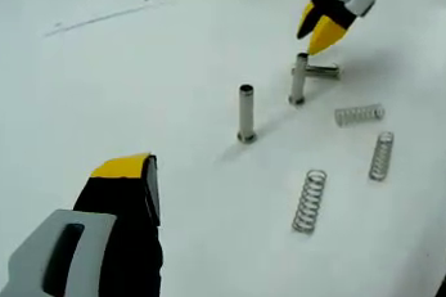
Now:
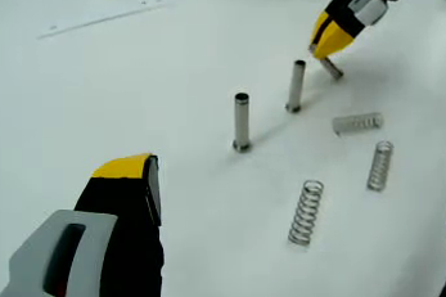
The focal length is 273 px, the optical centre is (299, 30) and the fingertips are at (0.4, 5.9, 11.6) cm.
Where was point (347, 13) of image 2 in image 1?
[337, 5]
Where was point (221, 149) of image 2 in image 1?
[226, 141]
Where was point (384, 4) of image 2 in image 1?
out of view
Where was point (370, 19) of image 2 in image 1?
[360, 10]
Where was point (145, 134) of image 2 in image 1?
[150, 128]
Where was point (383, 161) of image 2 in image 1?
[385, 151]
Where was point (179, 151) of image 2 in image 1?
[182, 145]
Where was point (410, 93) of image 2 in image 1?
[410, 85]
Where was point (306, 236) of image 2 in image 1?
[309, 224]
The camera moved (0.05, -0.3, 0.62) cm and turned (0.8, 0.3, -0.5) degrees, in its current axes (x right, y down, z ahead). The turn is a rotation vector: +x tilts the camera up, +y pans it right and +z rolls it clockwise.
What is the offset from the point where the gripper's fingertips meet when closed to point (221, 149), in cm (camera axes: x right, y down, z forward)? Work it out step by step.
In image 1: (226, 141)
Lens distortion: too large to triangulate
Depth ≈ 21.9 cm
Right of the camera ≈ -6.9 cm
Down from the camera ≈ 10.5 cm
Offset = (right, down, depth) - fingertips = (-6.9, 10.5, 21.9) - (0.4, 5.9, 11.6) = (-7.3, 4.6, 10.3) cm
Would closing now pinch that exact spot? no
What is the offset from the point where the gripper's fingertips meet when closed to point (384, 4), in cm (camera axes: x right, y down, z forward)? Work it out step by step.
In image 1: out of view, so can't triangulate
Depth ≈ 27.3 cm
Right of the camera ≈ 8.9 cm
Down from the camera ≈ -2.7 cm
Offset = (right, down, depth) - fingertips = (8.9, -2.7, 27.3) - (0.4, 5.9, 11.6) = (8.5, -8.6, 15.7) cm
Would closing now pinch that exact spot? no
